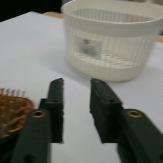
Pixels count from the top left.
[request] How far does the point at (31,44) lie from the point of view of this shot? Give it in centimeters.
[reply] 35.9cm.
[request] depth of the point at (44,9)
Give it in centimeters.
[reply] 144.5cm.
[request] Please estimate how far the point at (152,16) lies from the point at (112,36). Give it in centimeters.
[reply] 9.5cm.
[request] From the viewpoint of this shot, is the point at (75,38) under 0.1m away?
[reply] No.
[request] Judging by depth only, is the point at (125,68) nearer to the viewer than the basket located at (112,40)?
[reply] No.
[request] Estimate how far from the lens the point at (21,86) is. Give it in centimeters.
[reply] 24.2cm.
